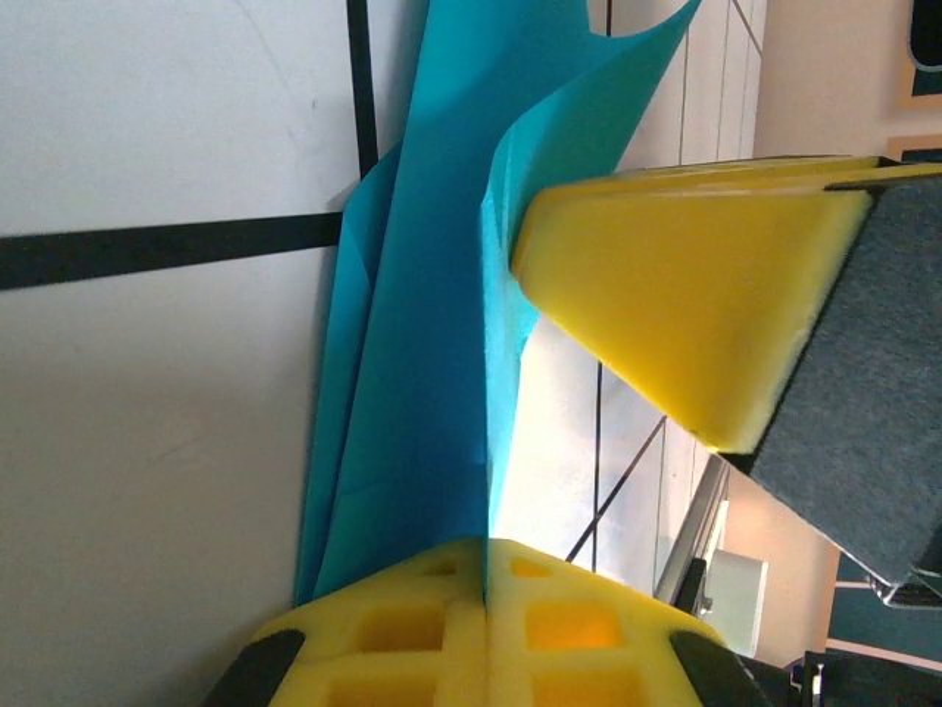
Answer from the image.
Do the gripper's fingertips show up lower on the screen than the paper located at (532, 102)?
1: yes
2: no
1

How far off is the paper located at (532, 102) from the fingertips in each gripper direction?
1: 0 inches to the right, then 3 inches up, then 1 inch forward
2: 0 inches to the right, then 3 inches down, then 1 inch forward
1

